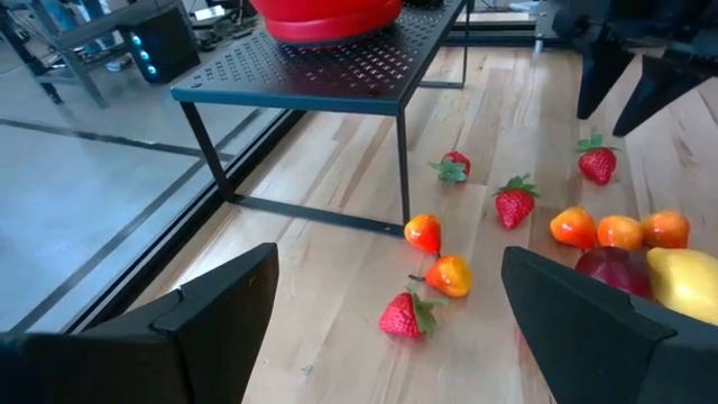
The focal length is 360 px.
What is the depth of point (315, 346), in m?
0.271
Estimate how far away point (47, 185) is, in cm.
208.5
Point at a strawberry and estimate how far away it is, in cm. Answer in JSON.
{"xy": [517, 194], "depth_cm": 32.2}
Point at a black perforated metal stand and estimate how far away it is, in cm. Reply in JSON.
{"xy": [360, 77], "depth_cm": 28.8}
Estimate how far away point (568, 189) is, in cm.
35.7
